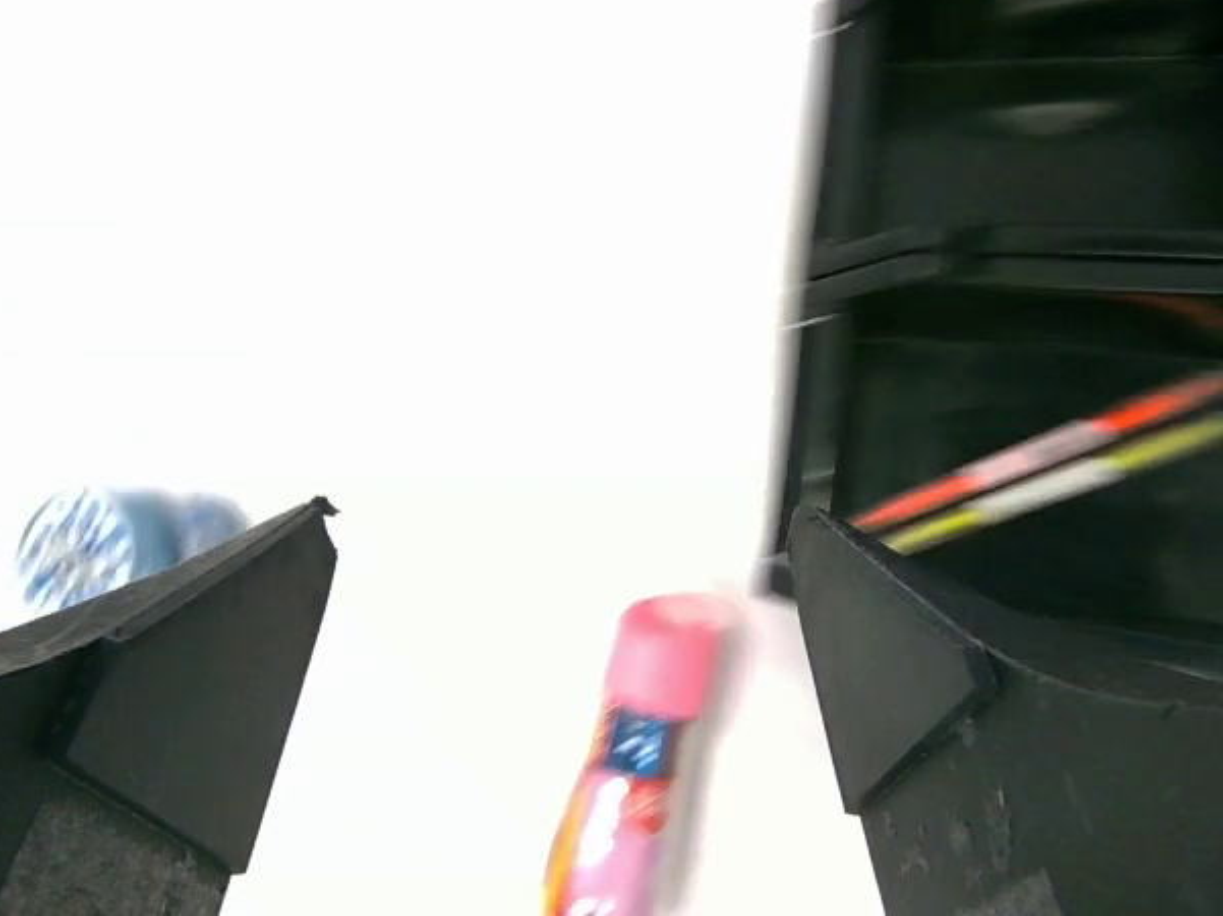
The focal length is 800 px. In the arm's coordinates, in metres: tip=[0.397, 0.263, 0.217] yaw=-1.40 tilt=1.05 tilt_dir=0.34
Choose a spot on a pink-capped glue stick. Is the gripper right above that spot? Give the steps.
Pink-capped glue stick: at (635, 754)
Where the gripper would land: (710, 538)
Error right in the image ≈ -0.023 m
Error up in the image ≈ -0.080 m
Image right, in the arm's axes = (cos(yaw), sin(yaw)) = (cos(-1.40), sin(-1.40)) = (0.170, -0.985)
Image up, in the arm's axes = (-sin(yaw), cos(yaw)) = (0.985, 0.170)
Move = error right × image right + error up × image up = -0.023 × (0.170, -0.985) + (-0.080) × (0.985, 0.170) = (-0.083, 0.009) m
New position = tip + move = (0.397, 0.263) + (-0.083, 0.009) = (0.314, 0.272) m
Length of the move = √((-0.083)² + 0.009²) = 0.083 m
Lined up (within 0.02 m)? 0.083 ≥ 0.02, so no
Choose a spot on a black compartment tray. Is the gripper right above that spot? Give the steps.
Black compartment tray: at (837, 253)
Where the gripper would land: (710, 538)
Error right in the image ≈ 0.055 m
Error up in the image ≈ 0.102 m
Image right, in the arm's axes = (cos(yaw), sin(yaw)) = (cos(-1.40), sin(-1.40)) = (0.170, -0.985)
Image up, in the arm's axes = (-sin(yaw), cos(yaw)) = (0.985, 0.170)
Move = error right × image right + error up × image up = 0.055 × (0.170, -0.985) + 0.102 × (0.985, 0.170) = (0.110, -0.037) m
New position = tip + move = (0.397, 0.263) + (0.110, -0.037) = (0.507, 0.226) m
Length of the move = √(0.110² + (-0.037)²) = 0.116 m
Lined up (within 0.02 m)? 0.116 ≥ 0.02, so no
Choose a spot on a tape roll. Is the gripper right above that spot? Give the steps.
Tape roll: at (94, 544)
Where the gripper would land: (710, 538)
Error right in the image ≈ -0.246 m
Error up in the image ≈ -0.004 m
Image right, in the arm's axes = (cos(yaw), sin(yaw)) = (cos(-1.40), sin(-1.40)) = (0.170, -0.985)
Image up, in the arm's axes = (-sin(yaw), cos(yaw)) = (0.985, 0.170)
Move = error right × image right + error up × image up = -0.246 × (0.170, -0.985) + (-0.004) × (0.985, 0.170) = (-0.046, 0.242) m
New position = tip + move = (0.397, 0.263) + (-0.046, 0.242) = (0.351, 0.505) m
Length of the move = √((-0.046)² + 0.242²) = 0.246 m
Lined up (within 0.02 m)? 0.246 ≥ 0.02, so no
